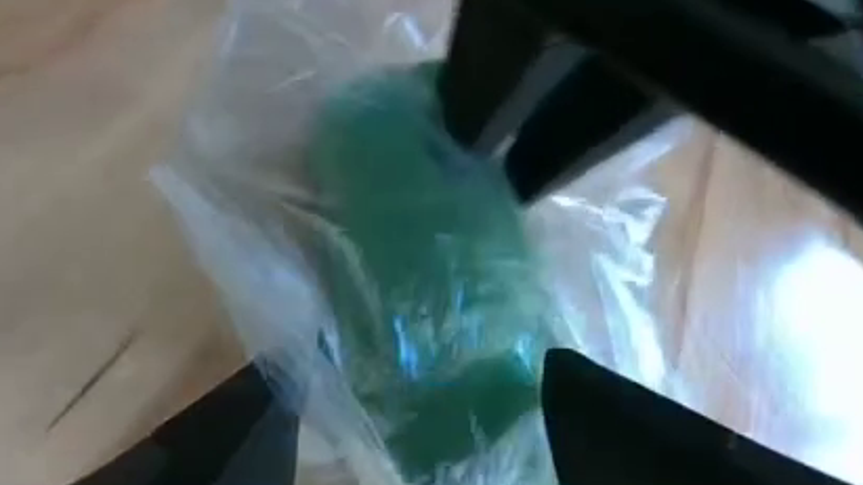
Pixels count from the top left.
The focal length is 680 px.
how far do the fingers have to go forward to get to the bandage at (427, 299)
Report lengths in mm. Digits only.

24

